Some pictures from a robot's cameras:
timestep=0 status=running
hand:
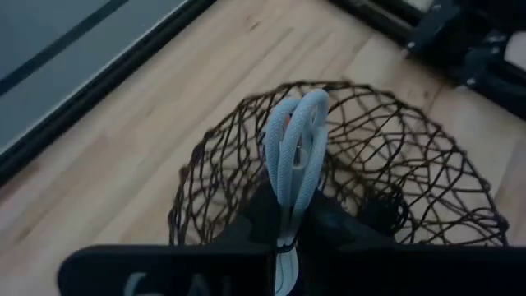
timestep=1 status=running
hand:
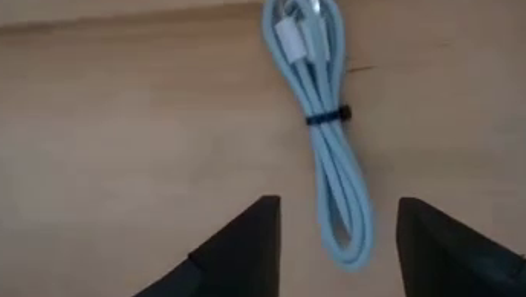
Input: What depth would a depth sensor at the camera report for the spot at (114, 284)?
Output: around 24.0 cm
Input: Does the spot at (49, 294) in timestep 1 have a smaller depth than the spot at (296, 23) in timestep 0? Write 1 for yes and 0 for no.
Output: 1
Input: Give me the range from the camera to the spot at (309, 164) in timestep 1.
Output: around 20.9 cm
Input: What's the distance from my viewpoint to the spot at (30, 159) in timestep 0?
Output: around 33.6 cm
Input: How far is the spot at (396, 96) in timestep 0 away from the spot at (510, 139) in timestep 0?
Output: around 18.8 cm
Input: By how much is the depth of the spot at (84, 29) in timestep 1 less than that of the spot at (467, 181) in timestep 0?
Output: 15.8 cm
